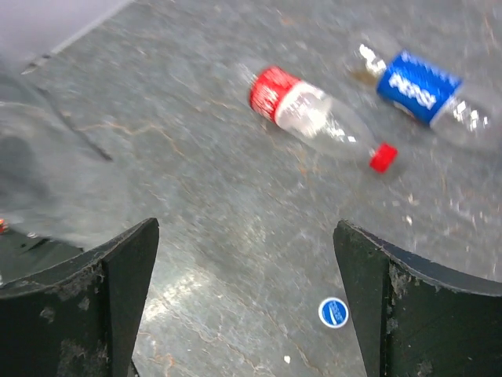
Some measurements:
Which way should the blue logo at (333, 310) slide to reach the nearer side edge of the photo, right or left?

right

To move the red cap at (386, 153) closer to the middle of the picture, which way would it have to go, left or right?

left

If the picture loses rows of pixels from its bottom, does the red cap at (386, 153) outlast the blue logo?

yes

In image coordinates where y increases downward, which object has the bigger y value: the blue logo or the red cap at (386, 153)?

the blue logo

